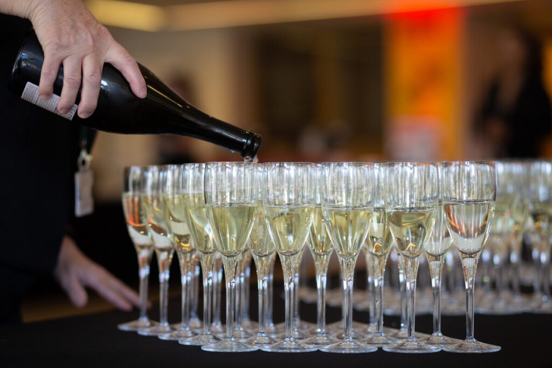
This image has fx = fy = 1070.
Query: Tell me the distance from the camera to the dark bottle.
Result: approximately 1.27 m
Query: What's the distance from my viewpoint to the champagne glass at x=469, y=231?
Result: approximately 1.14 m
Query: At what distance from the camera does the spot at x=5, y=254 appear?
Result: approximately 1.36 m
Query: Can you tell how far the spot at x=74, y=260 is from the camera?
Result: approximately 1.55 m
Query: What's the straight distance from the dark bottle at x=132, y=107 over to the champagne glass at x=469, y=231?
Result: approximately 0.42 m
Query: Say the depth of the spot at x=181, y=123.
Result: approximately 1.29 m
